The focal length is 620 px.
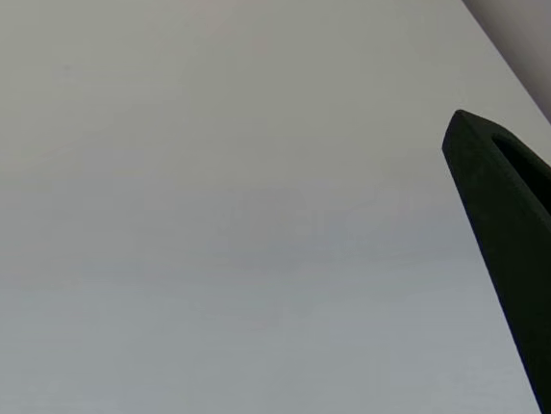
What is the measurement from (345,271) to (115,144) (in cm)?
17.3

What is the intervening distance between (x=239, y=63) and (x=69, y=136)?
0.165 meters

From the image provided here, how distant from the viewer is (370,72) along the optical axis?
0.525 meters

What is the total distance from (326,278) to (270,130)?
0.445 ft

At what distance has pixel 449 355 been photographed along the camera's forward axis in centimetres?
33.2

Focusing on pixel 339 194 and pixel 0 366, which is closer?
pixel 0 366

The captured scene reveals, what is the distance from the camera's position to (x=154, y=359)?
0.299 m

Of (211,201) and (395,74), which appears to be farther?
(395,74)

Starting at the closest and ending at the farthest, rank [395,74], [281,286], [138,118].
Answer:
[281,286]
[138,118]
[395,74]

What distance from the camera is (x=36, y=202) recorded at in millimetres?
361

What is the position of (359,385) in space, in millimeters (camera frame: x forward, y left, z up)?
(310, -37, -82)

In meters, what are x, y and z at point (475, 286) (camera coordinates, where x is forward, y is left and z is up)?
(0.368, -0.105, -0.042)

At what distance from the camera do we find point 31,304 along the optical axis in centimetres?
30.8

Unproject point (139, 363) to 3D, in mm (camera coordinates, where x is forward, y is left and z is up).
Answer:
(297, 65, -75)

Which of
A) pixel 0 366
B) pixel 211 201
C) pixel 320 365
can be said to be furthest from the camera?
pixel 211 201

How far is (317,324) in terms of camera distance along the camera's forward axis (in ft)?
1.088

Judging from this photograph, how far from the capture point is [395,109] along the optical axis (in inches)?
19.33

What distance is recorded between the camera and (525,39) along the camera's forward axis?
0.572 metres

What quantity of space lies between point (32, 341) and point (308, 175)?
0.676 feet

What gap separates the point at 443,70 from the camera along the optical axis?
54.2 cm

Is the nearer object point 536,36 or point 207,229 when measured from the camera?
point 207,229

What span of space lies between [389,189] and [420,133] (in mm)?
73

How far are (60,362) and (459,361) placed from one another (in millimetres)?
193
